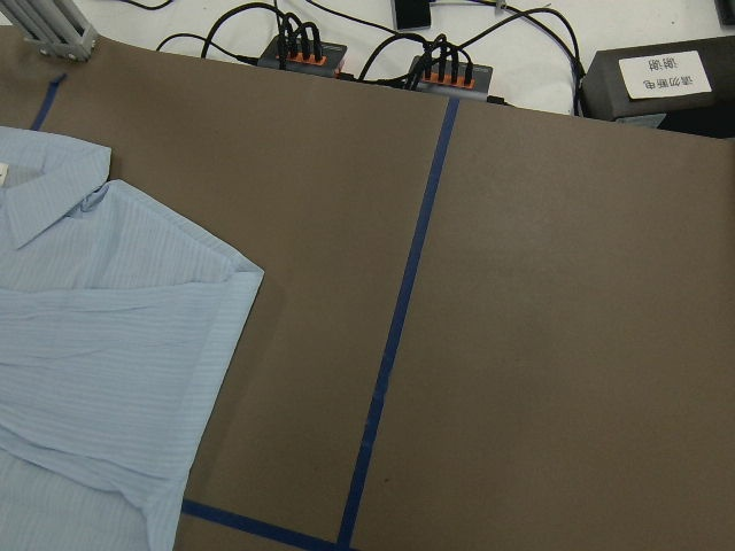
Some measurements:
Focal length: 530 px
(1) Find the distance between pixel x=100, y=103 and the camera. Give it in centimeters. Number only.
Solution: 53.2
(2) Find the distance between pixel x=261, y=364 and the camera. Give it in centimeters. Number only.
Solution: 43.7
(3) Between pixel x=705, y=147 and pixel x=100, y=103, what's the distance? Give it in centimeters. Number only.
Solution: 57.2
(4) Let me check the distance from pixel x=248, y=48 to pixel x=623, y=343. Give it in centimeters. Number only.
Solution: 54.8
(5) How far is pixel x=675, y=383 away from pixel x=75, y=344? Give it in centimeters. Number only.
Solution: 48.9
